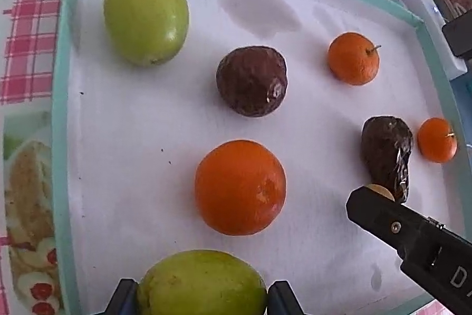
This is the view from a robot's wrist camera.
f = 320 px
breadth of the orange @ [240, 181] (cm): 3.6
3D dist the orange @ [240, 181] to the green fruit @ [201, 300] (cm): 4.6
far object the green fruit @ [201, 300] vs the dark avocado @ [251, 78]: dark avocado
